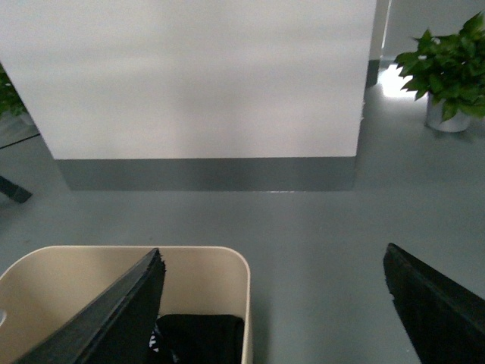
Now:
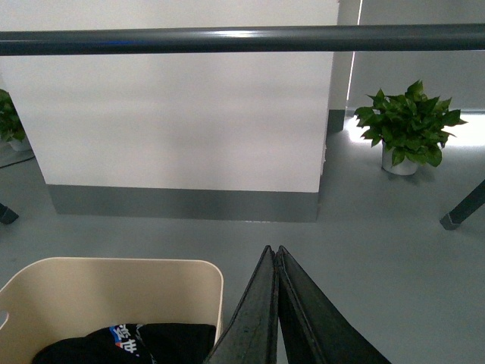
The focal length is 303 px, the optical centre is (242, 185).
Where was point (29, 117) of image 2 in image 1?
[24, 85]
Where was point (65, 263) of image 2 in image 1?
[66, 252]
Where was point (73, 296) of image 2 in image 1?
[80, 287]
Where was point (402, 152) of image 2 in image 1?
[454, 105]
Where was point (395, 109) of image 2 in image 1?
[448, 52]
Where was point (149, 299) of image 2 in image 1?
[165, 289]
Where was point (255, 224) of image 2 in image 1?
[282, 194]
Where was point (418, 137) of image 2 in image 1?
[476, 85]
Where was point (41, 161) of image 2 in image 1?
[46, 135]
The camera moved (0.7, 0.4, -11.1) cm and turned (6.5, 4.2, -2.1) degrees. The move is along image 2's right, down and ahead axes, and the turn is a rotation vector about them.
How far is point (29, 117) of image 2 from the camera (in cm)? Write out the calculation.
Match in image 1: (24, 85)
Lens distortion: small
Without the rotation = (24, 85) rotated by (-6.5, -4.2, 2.1) degrees = (0, 109)
Shift in x = 0 - 29 = -29 px
Pixels from centre = 0 - 242 = -242 px
Depth = (focal length · move right - pixels from centre · move ahead) / shift = (303 · 0.7 - (-242) · (-11.1)) / (-29) = (212.1 - 2686.2) / (-29) = -2474.1 / (-29) = 85.3 cm
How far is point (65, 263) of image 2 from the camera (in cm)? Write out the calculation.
Match in image 1: (66, 252)
Lens distortion: small
Without the rotation = (66, 252) rotated by (-6.5, -4.2, 2.1) degrees = (25, 286)
Shift in x = 25 - 65 = -40 px
Pixels from centre = 25 - 242 = -217 px
Depth = (focal length · move right - pixels from centre · move ahead) / shift = (303 · 0.7 - (-217) · (-11.1)) / (-40) = (212.1 - 2408.7) / (-40) = -2196.6 / (-40) = 54.9 cm
